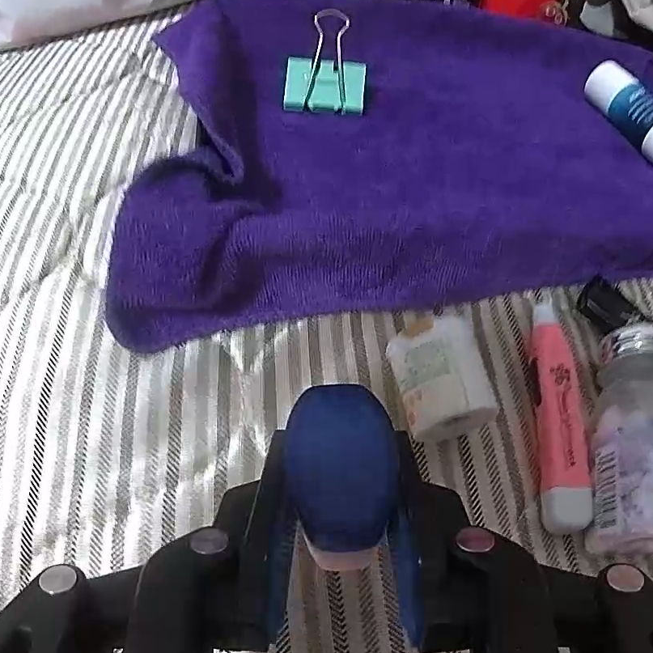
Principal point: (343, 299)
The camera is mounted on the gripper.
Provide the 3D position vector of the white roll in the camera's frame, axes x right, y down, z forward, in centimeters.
(3.0, 1.9, 14.2)

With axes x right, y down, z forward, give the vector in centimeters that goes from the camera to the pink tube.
(7.6, 3.6, 15.5)

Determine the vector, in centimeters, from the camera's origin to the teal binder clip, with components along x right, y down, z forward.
(-0.6, -12.1, 23.7)

